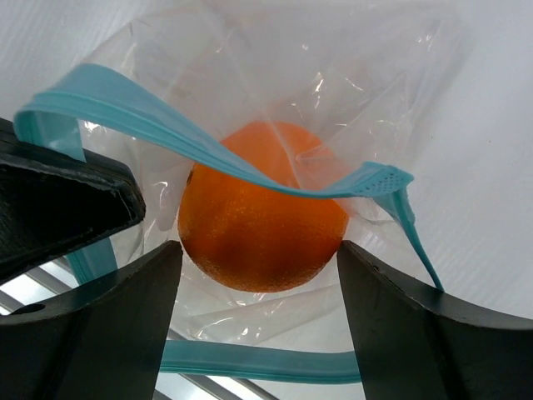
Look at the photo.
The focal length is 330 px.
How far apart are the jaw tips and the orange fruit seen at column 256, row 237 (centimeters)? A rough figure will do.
Around 3 cm.
